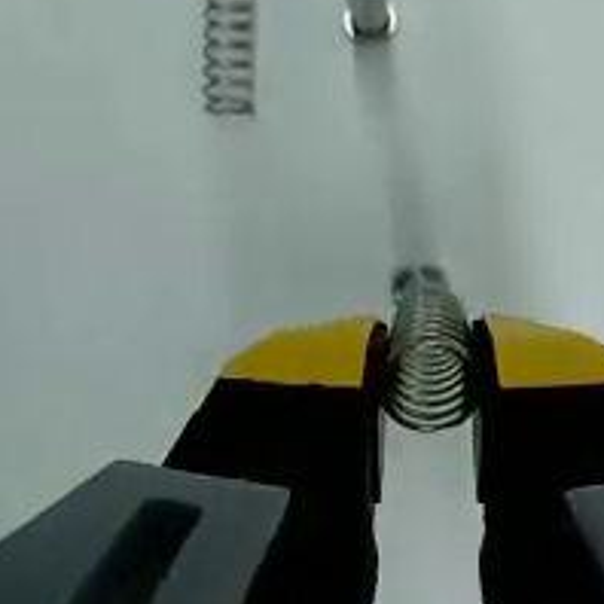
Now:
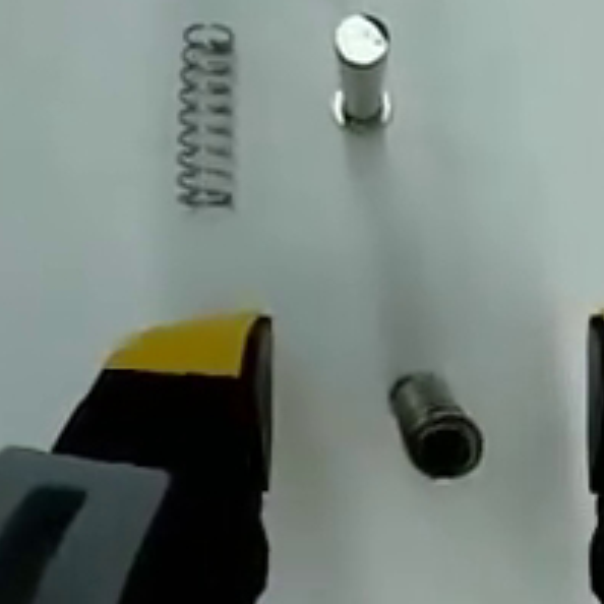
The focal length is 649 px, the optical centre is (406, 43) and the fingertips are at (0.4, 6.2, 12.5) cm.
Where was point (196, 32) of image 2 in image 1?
out of view
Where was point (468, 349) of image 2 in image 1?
[470, 247]
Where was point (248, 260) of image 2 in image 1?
[267, 163]
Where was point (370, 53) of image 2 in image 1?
out of view
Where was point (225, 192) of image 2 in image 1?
[245, 101]
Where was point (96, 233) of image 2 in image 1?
[128, 144]
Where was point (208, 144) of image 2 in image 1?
[231, 58]
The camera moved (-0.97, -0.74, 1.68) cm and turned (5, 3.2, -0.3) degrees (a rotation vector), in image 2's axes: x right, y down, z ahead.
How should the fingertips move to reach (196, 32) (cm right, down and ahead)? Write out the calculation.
Same point in image 1: out of view, so can't triangulate
Depth ≈ 19.5 cm
Right of the camera ≈ -6.5 cm
Down from the camera ≈ -0.3 cm
Offset = (right, down, depth) − fingertips = (-6.5, -0.3, 19.5) − (0.4, 6.2, 12.5) = (-6.9, -6.5, 7.0) cm
Between the fingers? no
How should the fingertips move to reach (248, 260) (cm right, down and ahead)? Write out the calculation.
Same point in image 1: (267, 163)
Lens distortion: too large to triangulate
Depth ≈ 17.2 cm
Right of the camera ≈ -4.5 cm
Down from the camera ≈ 6.1 cm
Offset = (right, down, depth) − fingertips = (-4.5, 6.1, 17.2) − (0.4, 6.2, 12.5) = (-4.9, -0.1, 4.7) cm
Between the fingers? no
